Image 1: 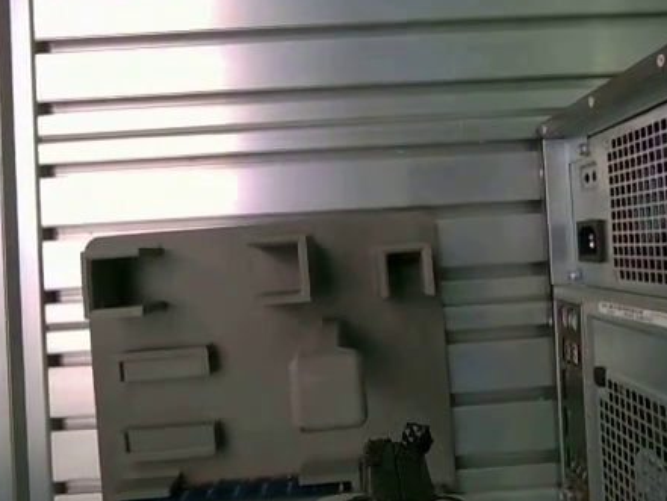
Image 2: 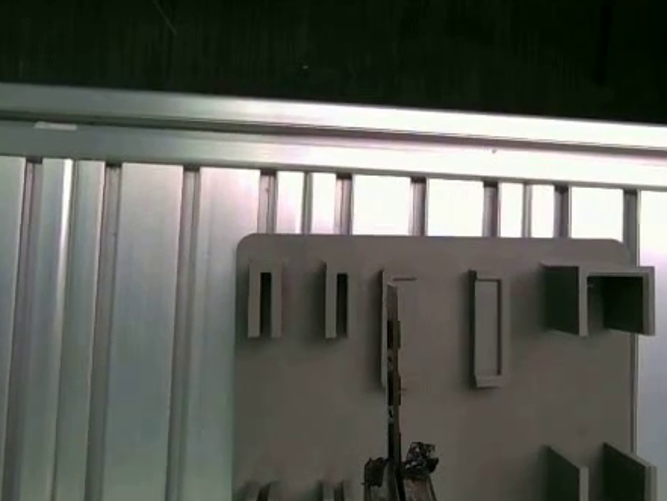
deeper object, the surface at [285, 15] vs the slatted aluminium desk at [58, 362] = The surface at [285, 15].
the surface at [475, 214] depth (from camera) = 316 mm.
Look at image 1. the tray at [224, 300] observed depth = 375 mm.
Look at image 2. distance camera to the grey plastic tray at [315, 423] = 305 mm.
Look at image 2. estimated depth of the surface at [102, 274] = 307 mm.
